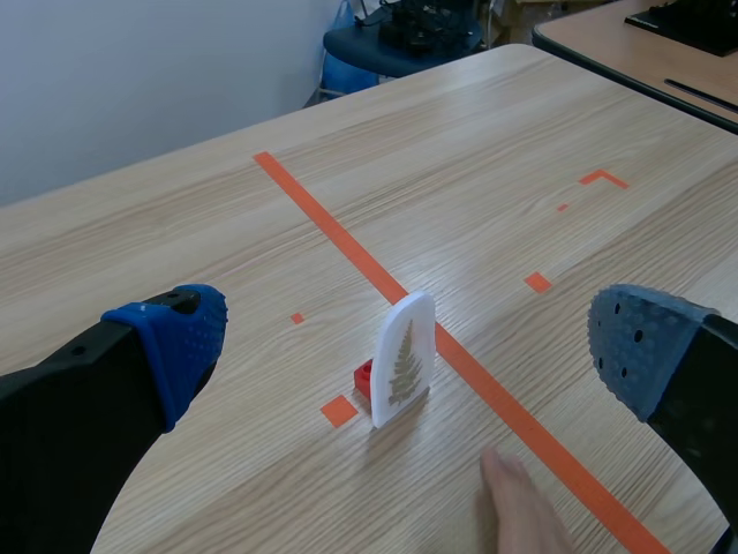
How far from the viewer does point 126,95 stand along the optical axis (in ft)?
3.811

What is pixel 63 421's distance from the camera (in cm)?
6.7

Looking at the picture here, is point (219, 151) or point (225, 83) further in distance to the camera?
point (225, 83)

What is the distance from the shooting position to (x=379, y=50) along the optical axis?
1.297m

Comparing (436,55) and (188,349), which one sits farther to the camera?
(436,55)

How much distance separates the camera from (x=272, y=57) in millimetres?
1500

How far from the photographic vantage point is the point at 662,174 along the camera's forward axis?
531 millimetres

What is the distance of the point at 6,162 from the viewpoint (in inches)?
39.85

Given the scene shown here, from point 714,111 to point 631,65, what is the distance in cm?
16.1

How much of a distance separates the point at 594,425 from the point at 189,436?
0.286 meters

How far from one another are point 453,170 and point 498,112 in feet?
0.513

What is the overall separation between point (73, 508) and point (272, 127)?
0.559 m

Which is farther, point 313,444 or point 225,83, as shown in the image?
point 225,83

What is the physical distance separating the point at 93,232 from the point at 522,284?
0.410 metres

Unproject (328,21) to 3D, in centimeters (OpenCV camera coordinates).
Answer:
(-16.2, -95.5, 162.4)

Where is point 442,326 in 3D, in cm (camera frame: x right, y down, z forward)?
(5.7, 3.3, 37.8)

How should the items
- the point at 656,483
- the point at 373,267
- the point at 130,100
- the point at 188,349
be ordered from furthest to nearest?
the point at 130,100 > the point at 373,267 > the point at 656,483 > the point at 188,349

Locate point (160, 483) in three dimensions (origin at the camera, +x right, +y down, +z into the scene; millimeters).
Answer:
(-136, 127, 289)

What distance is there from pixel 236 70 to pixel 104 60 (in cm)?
41.9

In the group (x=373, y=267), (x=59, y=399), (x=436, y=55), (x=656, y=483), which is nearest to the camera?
(x=59, y=399)

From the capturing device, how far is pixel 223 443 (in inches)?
12.07

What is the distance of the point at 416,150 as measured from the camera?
546 millimetres

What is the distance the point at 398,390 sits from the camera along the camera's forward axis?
301mm
